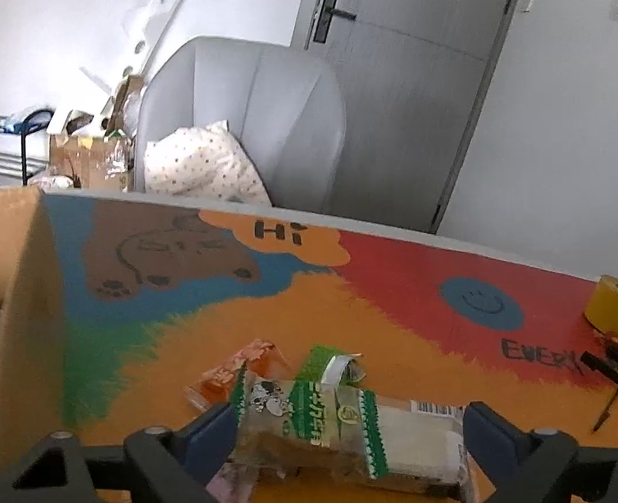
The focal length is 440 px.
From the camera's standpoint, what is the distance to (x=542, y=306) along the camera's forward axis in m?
0.445

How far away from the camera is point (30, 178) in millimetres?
1621

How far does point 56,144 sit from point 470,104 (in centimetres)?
183.3

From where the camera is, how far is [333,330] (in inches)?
13.31

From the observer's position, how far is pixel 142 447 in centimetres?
8.5

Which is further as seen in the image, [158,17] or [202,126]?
[158,17]

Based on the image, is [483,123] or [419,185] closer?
[483,123]

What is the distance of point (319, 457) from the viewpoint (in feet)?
0.637

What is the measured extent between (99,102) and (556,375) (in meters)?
1.819

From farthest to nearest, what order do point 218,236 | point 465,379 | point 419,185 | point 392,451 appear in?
point 419,185 > point 218,236 > point 465,379 > point 392,451

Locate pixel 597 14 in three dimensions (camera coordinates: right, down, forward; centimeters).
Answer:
(88.7, -80.6, 101.8)

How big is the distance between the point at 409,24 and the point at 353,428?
6.176 ft

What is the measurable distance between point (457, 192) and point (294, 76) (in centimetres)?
125.9

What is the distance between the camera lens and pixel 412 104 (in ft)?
6.127

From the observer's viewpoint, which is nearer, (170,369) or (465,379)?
(170,369)

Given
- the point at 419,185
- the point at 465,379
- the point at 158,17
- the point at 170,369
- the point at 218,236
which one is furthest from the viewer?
the point at 419,185

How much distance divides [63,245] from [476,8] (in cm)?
192.6

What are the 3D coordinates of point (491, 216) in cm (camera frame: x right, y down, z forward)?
(72.4, -15.3, 163.0)

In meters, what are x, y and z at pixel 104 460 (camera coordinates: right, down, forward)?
(-0.049, 0.046, 0.085)

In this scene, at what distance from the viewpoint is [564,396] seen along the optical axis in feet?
1.025

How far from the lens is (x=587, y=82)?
1081mm

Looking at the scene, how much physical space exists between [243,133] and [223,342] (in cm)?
80.9

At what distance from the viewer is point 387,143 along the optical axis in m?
1.961
